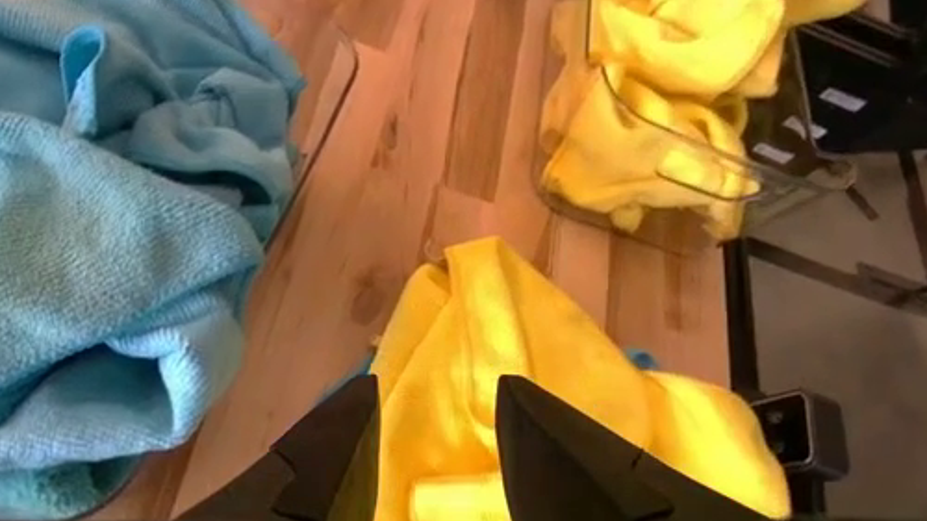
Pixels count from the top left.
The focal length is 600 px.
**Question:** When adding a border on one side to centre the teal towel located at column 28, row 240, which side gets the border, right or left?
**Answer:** Left.

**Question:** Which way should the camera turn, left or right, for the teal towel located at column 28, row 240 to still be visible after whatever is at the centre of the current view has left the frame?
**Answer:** Left.

